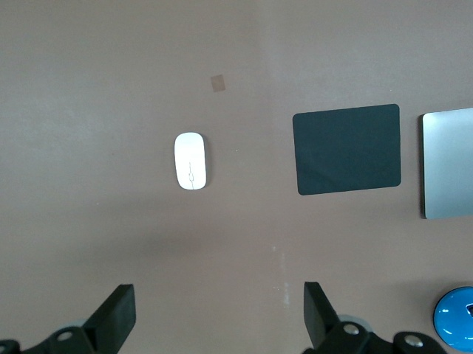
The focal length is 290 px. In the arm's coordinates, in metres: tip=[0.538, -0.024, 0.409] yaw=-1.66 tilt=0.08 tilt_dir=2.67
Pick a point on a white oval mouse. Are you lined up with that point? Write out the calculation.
White oval mouse: pixel (189, 150)
Going straight down, the gripper lands at: (239, 178)
Error right in the image ≈ -0.095 m
Error up in the image ≈ 0.057 m
Image right, in the arm's axes = (cos(yaw), sin(yaw)) = (cos(-1.66), sin(-1.66)) = (-0.089, -0.996)
Image up, in the arm's axes = (-sin(yaw), cos(yaw)) = (0.996, -0.089)
Move = error right × image right + error up × image up = -0.095 × (-0.089, -0.996) + 0.057 × (0.996, -0.089) = (0.065, 0.090) m
New position = tip + move = (0.538, -0.024) + (0.065, 0.090) = (0.603, 0.066) m
Length of the move = √(0.065² + 0.090²) = 0.111 m
Lined up (within 0.02 m)? 0.111 ≥ 0.02, so no
